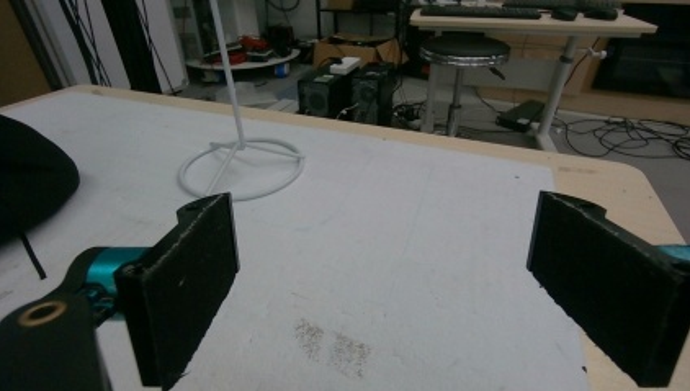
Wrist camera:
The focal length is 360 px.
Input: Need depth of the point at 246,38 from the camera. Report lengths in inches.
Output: Roughly 113.0 in from the viewpoint.
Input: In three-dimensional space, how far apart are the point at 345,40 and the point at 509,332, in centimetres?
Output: Estimated: 286.6 cm.
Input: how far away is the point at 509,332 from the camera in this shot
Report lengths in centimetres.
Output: Roughly 22.4 cm.
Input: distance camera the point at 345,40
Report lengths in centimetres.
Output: About 277.5 cm from the camera.
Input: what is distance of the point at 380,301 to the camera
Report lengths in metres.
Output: It's 0.245 m away.
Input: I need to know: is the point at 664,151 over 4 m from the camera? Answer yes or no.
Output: No.
